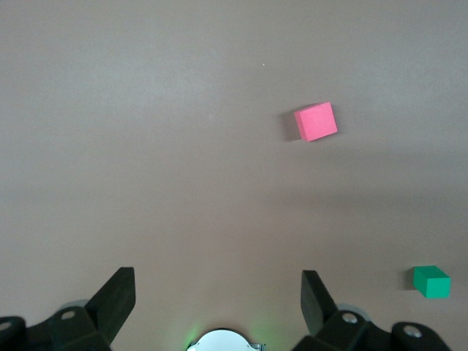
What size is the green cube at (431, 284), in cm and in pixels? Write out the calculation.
Actual size ≈ 7.3 cm
Edge pixels: (431, 265), (431, 298)
Size in pixels = 298 - 265 = 33 px
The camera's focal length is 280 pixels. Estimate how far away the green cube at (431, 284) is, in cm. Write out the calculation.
Distance from the camera = focal length · actual size / size in pixels = 280 · 7.3 / 33 = 61.9 cm
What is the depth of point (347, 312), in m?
0.109
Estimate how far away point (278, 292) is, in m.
0.687
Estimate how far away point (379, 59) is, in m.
0.561
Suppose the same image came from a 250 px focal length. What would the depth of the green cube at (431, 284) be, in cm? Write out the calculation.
Distance from the camera = focal length · actual size / size in pixels = 250 · 7.3 / 33 = 55.3 cm
